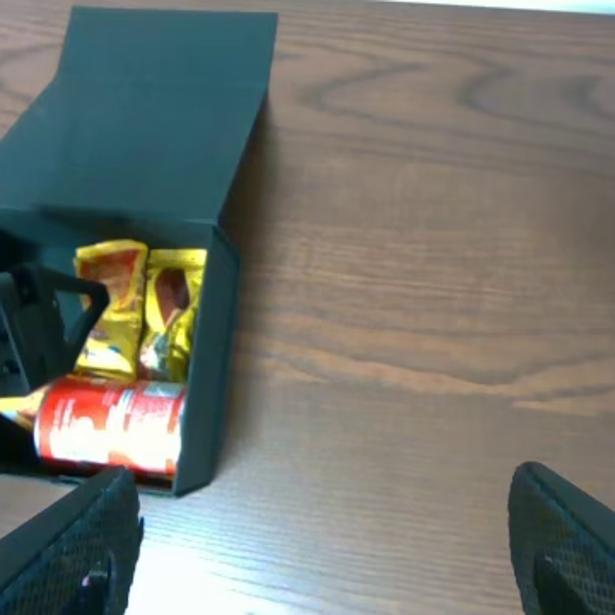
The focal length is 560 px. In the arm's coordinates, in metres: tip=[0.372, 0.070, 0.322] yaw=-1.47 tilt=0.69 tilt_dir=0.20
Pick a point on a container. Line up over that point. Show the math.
Container: at (222, 344)
Where the gripper would land: (352, 465)
Gap right in the picture ≈ -0.099 m
Gap up in the picture ≈ 0.089 m
Picture right, in the arm's axes = (cos(yaw), sin(yaw)) = (cos(-1.47), sin(-1.47)) = (0.101, -0.995)
Picture up, in the arm's axes = (-sin(yaw), cos(yaw)) = (0.995, 0.101)
Move = gap right × picture right + gap up × picture up = -0.099 × (0.101, -0.995) + 0.089 × (0.995, 0.101) = (0.079, 0.107) m
Goal = tip + move = (0.372, 0.070) + (0.079, 0.107) = (0.451, 0.177) m
Length of the move = √(0.079² + 0.107²) = 0.133 m
Already lined up (within 0.02 m)? 0.133 ≥ 0.02, so no
